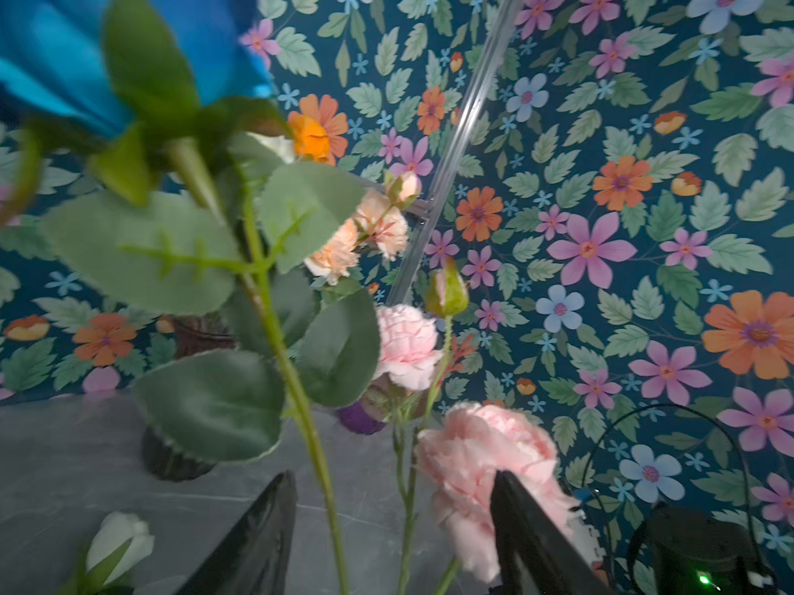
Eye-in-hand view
(1) If a tool sweeps the white rosebud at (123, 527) leftward in the camera image, does the white rosebud get closer to the pink peony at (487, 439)?
Solution: No.
(2) For the pink peony to have a smaller x coordinate than the white rosebud, which way must the x-axis increase across the image: left or right?
Solution: Left.
